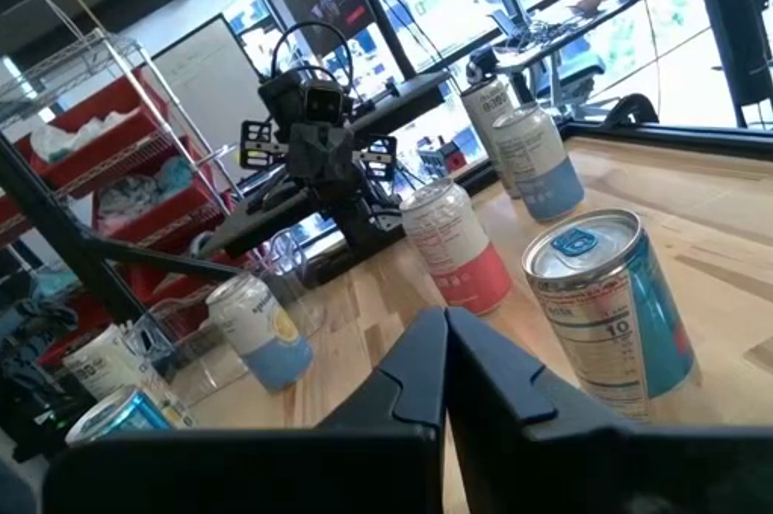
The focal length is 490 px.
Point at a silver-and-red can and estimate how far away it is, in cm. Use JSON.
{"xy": [486, 99], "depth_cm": 60.9}
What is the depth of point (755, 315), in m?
0.301
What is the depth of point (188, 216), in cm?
232.9
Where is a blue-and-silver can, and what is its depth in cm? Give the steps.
Location: (593, 272)
Endpoints: (562, 344), (672, 299)
Size in the image = √((672 − 562)² + (344 − 299)²) = 119 px
True size ≈ 4.9 cm
Distance from the camera = focal length × true size ÷ size in the image = 490 × 4.9 ÷ 119 = 20.2 cm
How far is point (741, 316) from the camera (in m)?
0.305
